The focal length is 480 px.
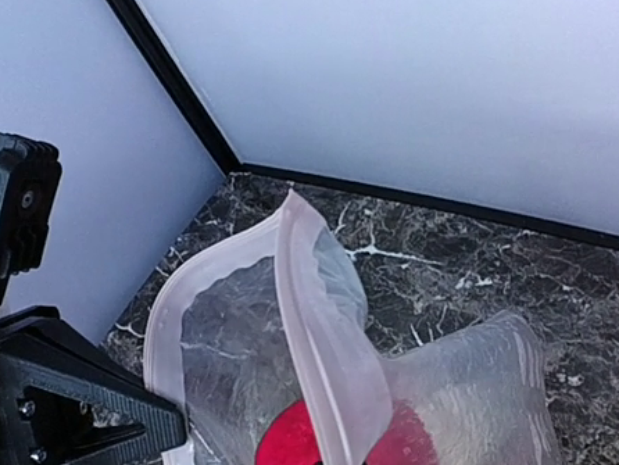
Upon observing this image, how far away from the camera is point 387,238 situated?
2.047 feet

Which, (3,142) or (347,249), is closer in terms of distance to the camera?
(3,142)

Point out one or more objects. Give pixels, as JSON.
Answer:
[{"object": "zipper", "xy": [326, 321]}]

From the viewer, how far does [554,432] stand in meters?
0.38

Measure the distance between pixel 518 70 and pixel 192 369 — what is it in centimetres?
41.3

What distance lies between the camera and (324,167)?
761 millimetres

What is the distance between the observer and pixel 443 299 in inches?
20.87

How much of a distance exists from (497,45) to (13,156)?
42.1 cm

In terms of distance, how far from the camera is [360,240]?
639 mm

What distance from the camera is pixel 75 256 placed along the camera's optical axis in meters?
0.72

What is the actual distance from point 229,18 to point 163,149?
297 millimetres

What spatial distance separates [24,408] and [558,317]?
19.02 inches

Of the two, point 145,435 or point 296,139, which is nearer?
point 145,435

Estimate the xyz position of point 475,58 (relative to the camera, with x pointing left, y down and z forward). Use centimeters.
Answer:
(-16.7, -17.8, 44.3)

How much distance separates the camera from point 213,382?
174mm

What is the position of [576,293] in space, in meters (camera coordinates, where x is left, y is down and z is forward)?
(-0.292, 0.067, 0.462)

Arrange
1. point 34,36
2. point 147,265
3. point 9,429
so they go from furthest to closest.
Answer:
point 147,265 → point 34,36 → point 9,429

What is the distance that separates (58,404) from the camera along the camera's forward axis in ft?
0.56
